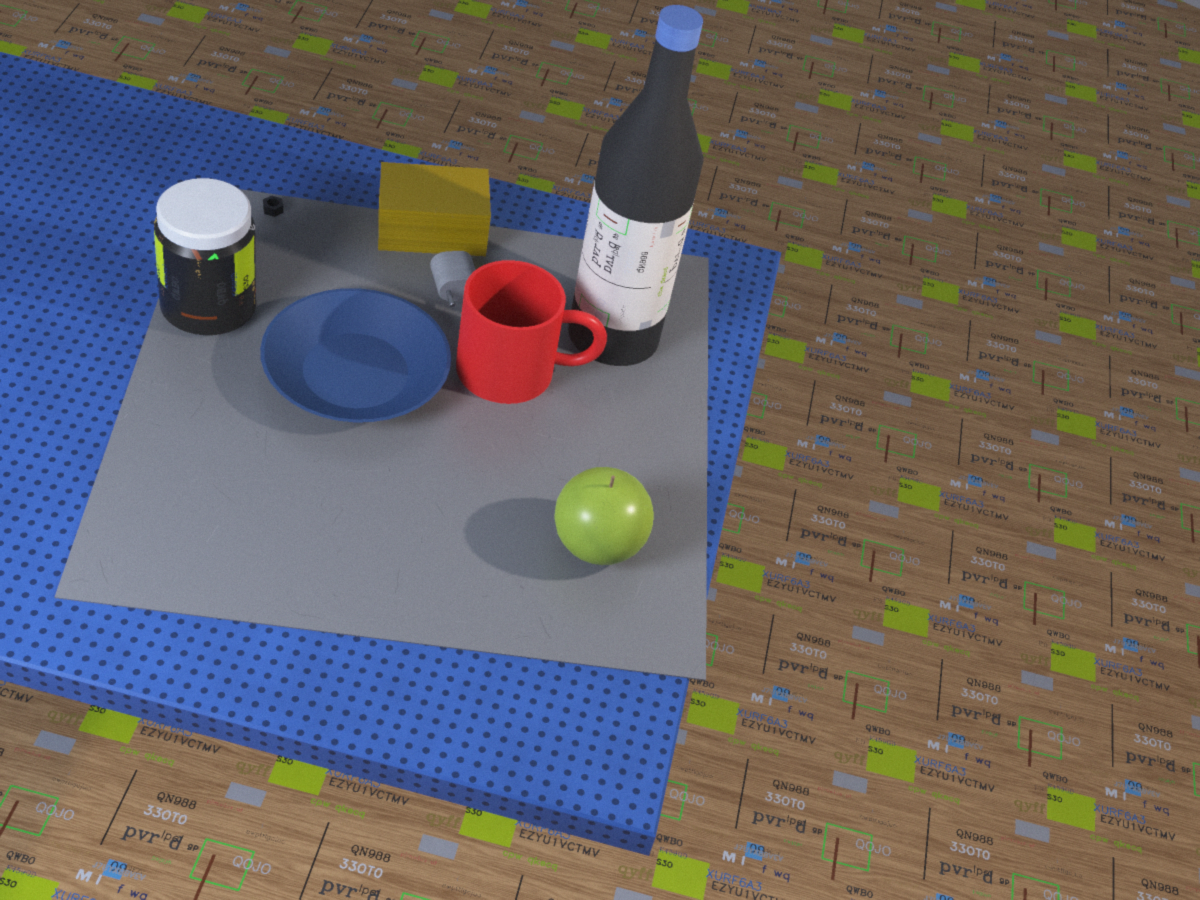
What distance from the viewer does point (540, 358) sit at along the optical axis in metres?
1.222

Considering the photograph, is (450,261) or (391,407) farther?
(450,261)

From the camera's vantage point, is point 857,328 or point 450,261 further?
point 857,328

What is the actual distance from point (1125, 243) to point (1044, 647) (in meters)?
0.916

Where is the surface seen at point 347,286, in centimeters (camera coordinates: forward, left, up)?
(130.8, 20.6, 13.3)

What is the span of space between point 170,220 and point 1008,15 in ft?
7.816

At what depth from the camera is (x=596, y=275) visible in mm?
1235

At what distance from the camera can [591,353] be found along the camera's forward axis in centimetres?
124.9

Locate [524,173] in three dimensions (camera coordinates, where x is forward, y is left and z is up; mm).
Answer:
(2614, 123, 450)

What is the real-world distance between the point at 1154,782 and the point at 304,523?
129.4 centimetres

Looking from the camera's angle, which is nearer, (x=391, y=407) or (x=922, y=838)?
(x=391, y=407)

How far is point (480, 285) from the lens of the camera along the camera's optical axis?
4.064 feet

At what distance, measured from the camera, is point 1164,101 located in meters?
3.039

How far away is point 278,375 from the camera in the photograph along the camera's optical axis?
1.207m

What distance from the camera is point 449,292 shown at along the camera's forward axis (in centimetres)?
130.0

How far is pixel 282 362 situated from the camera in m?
1.223

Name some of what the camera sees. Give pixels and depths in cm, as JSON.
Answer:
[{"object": "bottle", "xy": [642, 202], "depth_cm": 116.8}, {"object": "mug", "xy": [516, 351], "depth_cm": 120.5}]

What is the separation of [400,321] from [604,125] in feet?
5.048
